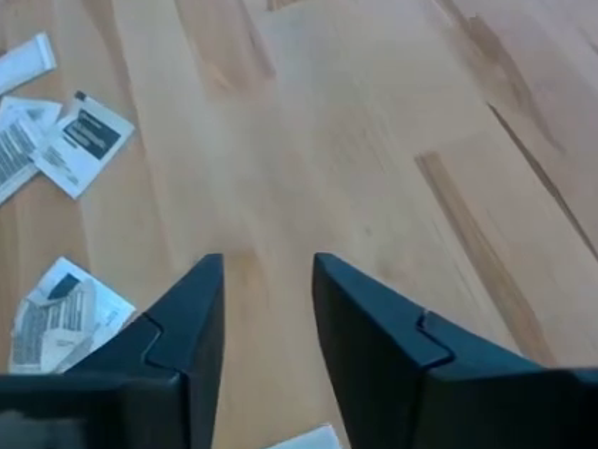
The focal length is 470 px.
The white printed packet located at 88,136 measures six centimetres across.
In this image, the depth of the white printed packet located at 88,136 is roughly twenty-nine centimetres.
